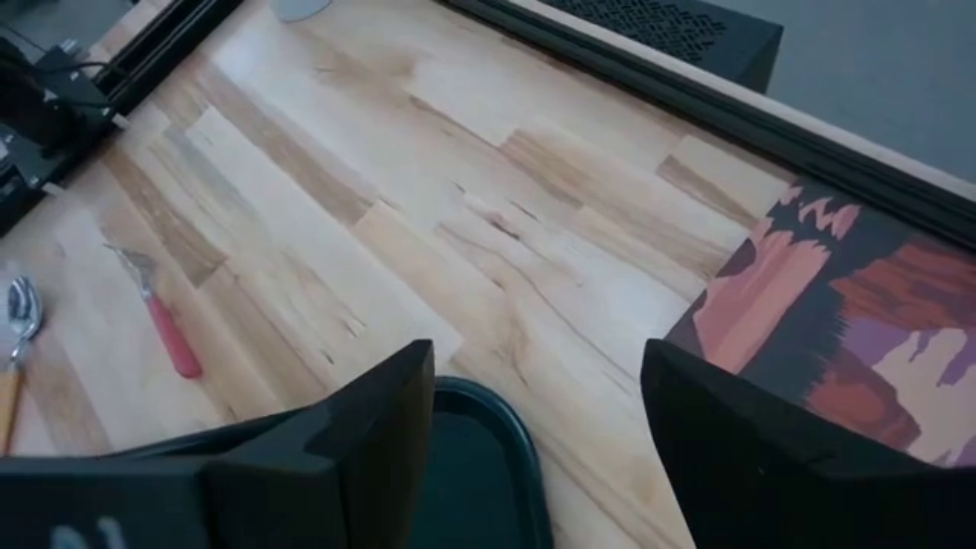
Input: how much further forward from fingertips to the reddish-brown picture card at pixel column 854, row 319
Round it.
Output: 17 centimetres
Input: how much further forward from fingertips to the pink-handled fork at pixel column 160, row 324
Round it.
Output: 30 centimetres
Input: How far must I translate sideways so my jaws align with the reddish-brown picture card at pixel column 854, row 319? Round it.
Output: 20 centimetres to the right
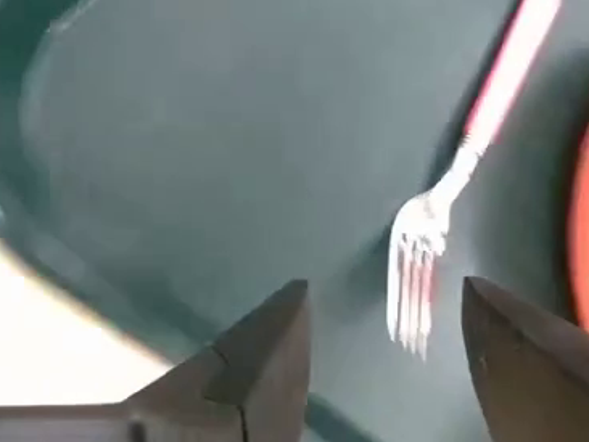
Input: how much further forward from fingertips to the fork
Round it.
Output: 13 centimetres
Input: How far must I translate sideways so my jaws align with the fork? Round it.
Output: 5 centimetres to the right
